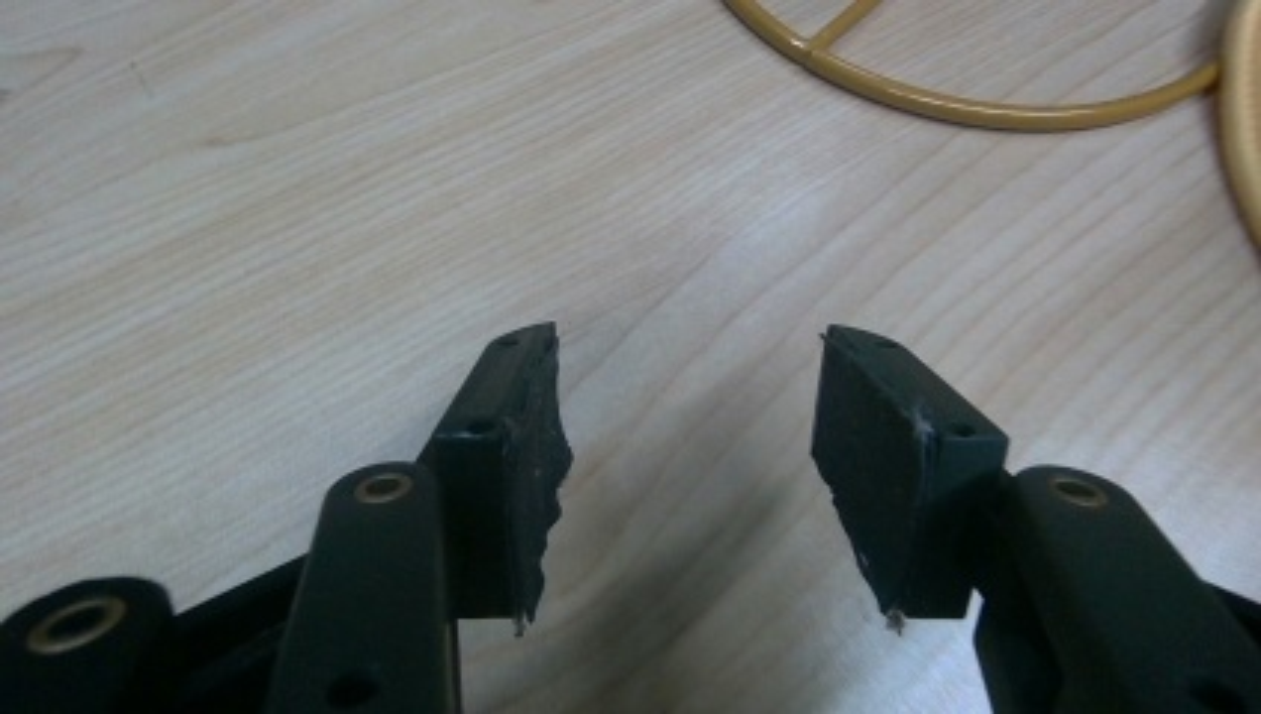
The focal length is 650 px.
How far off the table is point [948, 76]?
0.0 inches
